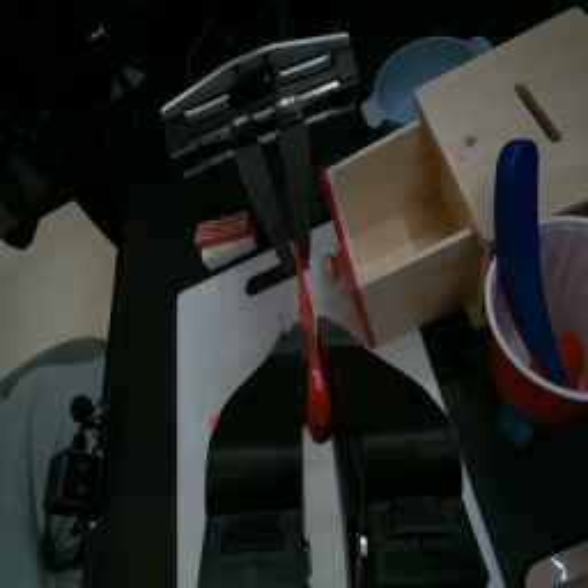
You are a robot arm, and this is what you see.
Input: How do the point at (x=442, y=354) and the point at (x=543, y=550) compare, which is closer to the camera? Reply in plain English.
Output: the point at (x=543, y=550)
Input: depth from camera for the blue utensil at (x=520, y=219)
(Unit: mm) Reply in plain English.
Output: Its depth is about 240 millimeters.
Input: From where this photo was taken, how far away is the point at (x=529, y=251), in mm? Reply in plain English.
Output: The depth is 249 millimeters.
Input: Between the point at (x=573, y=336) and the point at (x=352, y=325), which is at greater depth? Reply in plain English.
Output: Probably the point at (x=352, y=325).
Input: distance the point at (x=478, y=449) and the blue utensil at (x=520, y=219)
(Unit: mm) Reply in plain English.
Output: Estimated: 158 millimeters.
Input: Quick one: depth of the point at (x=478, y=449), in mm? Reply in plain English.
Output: 314 millimeters from the camera.
